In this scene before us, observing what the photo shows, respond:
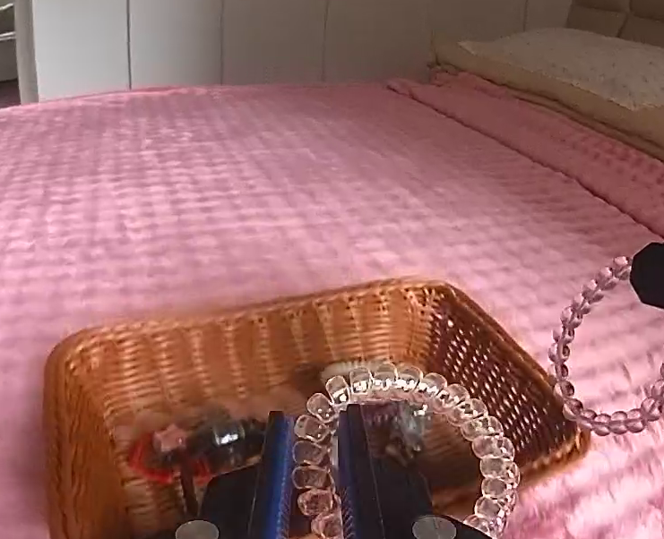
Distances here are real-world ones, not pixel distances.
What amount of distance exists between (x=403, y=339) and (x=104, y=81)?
1.84 metres

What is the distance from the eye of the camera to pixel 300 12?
6.451 feet

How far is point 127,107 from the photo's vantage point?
1091 mm

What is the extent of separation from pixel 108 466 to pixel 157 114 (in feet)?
2.96

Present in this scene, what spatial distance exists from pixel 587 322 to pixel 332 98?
0.91 m

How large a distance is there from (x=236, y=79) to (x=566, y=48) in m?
1.25

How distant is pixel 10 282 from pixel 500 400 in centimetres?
44.7

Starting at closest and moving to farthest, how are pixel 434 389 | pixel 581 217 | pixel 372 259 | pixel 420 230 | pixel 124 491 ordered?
pixel 434 389 < pixel 124 491 < pixel 372 259 < pixel 420 230 < pixel 581 217

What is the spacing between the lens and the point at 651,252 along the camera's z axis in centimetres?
14.1

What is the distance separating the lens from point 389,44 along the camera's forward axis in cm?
214.5

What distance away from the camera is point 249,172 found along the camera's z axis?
76.0 cm

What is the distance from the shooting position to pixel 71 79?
1780 millimetres

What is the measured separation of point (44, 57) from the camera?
66.80 inches

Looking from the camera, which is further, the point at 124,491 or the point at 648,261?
the point at 124,491

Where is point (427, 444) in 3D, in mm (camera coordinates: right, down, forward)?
(58, 105, 318)

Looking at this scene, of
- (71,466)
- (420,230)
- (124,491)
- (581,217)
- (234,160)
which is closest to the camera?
(71,466)

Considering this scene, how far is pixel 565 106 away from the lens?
114.2cm

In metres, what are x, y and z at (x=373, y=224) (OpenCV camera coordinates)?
(0.048, -0.052, 0.636)

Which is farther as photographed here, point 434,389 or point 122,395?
point 122,395

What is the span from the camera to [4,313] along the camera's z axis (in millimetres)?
423

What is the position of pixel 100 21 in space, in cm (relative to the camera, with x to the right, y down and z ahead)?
(-82.2, -89.9, 171.8)

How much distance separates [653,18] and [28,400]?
1.85m
